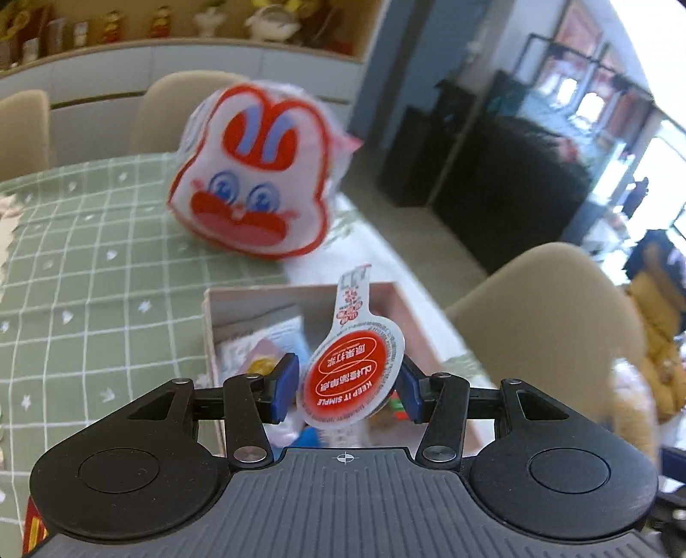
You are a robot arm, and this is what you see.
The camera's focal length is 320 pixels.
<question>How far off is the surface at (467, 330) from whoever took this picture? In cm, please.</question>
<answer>About 68.8 cm</answer>
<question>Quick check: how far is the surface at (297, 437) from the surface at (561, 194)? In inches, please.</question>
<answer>About 72.9 in</answer>
